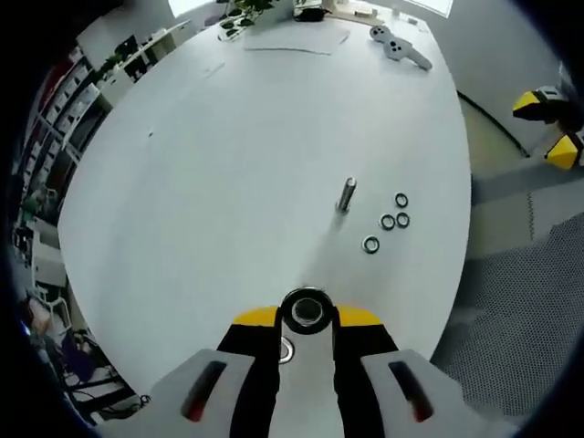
For this photo, is pixel (254, 78) or pixel (343, 121) closer to the camera?
Pixel (343, 121)

Say the depth of pixel (380, 161).
23 cm

Pixel (189, 182) is less than 30 cm from camera, true?
Yes

what is distance of pixel (292, 199) to the camera
22 cm

